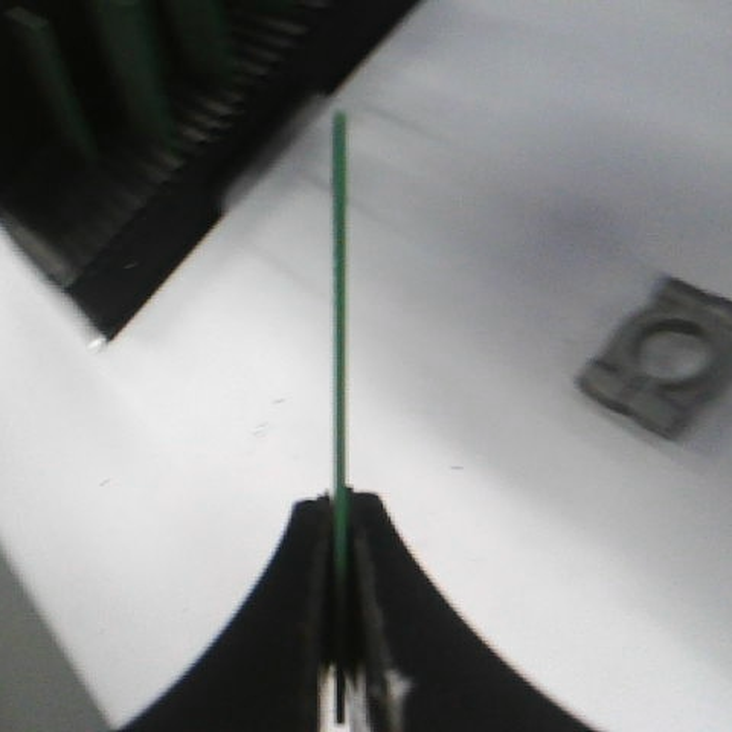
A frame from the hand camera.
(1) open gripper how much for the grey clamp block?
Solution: 53 mm.
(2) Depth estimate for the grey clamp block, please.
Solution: 274 mm.
